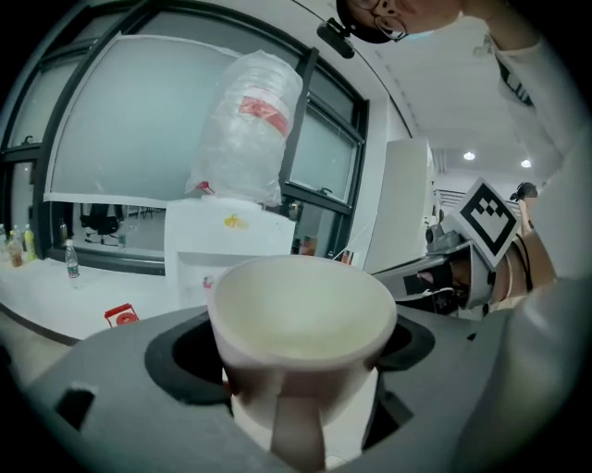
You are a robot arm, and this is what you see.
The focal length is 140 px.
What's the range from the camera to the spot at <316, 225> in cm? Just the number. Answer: 165
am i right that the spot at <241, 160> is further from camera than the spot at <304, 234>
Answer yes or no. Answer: no
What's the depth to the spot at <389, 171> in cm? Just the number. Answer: 114
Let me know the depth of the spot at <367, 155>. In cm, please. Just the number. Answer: 134
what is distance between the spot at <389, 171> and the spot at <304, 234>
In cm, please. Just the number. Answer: 110
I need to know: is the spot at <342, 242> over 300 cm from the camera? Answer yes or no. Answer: no
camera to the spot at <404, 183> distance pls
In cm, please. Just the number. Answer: 103
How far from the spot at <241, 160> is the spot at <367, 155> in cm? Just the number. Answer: 157
